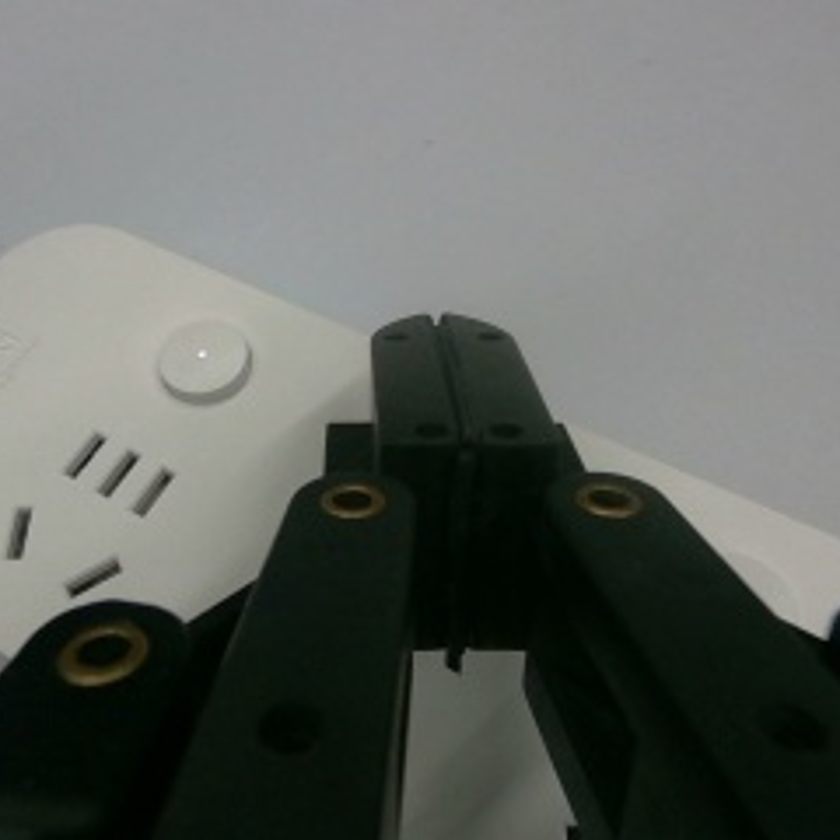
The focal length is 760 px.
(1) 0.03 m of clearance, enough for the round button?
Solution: Yes
